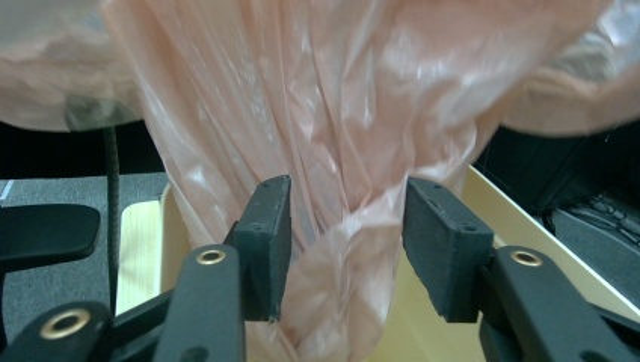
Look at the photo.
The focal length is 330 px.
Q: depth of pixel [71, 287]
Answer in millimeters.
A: Its depth is about 1043 millimeters.
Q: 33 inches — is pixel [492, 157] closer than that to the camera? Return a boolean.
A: False
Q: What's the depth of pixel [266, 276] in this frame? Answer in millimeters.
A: About 76 millimeters.
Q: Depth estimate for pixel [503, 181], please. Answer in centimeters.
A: The camera is 172.1 centimeters from pixel [503, 181].
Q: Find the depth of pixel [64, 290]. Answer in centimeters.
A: 103.1 centimeters, roughly.
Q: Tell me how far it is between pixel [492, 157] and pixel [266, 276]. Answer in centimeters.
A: Looks like 187.3 centimeters.
